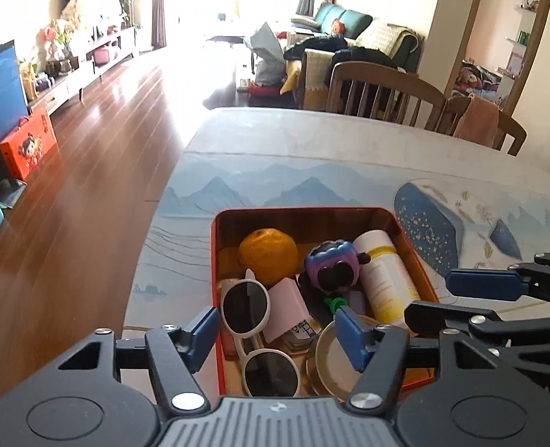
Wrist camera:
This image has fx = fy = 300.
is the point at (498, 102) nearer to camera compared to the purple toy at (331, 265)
No

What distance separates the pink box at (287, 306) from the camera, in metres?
Around 0.239 metres.

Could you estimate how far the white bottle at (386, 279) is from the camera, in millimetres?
About 254 millimetres from the camera.

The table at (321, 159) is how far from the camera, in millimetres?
The depth is 476 millimetres.

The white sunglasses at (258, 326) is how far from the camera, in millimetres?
Depth: 220 millimetres.

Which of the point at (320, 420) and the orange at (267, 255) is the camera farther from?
Probably the orange at (267, 255).

